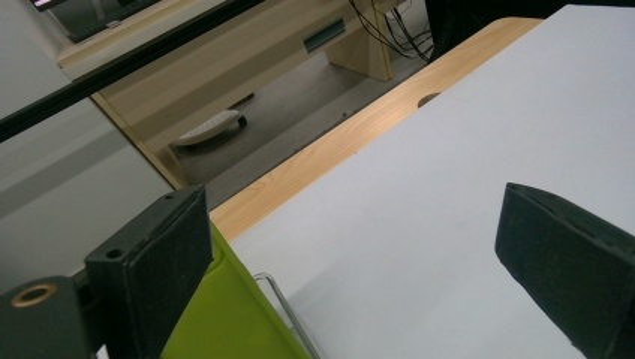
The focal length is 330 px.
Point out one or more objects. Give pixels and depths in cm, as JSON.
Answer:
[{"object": "case", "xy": [225, 314], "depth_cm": 20.7}]

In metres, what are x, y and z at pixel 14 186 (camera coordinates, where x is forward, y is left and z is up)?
(1.077, 1.014, -0.026)

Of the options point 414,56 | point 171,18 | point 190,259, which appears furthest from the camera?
point 414,56

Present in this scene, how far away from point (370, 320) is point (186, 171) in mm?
1687

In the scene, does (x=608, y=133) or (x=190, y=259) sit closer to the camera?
(x=190, y=259)

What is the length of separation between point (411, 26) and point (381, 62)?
324mm

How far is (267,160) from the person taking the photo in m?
1.57

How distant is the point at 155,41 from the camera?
2.805ft

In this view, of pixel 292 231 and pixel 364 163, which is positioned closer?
pixel 292 231

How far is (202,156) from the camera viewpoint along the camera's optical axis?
180.5cm

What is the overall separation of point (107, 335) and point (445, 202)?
0.29m

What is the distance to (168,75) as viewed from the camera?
118.3cm

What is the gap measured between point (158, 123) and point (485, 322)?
4.268 ft

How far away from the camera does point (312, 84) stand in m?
1.98

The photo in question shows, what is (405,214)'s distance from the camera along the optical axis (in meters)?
0.31

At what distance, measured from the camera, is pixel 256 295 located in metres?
0.21

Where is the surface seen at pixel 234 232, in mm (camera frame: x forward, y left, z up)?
(393, 100, -66)

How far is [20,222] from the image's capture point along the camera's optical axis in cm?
113.0
